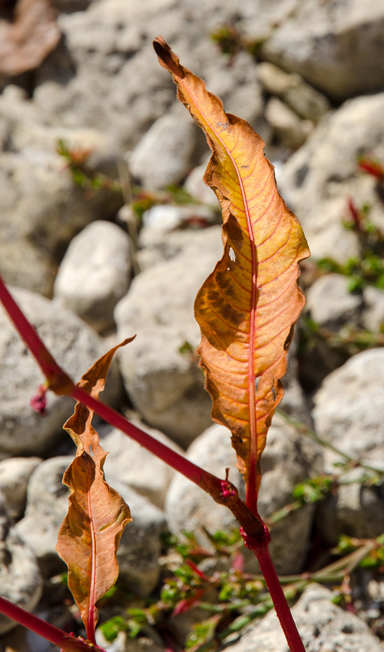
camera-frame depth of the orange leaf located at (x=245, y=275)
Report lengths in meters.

about 0.133 metres

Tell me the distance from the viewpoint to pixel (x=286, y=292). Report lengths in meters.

about 0.131 metres

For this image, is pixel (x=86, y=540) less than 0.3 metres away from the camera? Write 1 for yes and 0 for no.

1

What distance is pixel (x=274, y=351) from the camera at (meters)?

about 0.132 metres

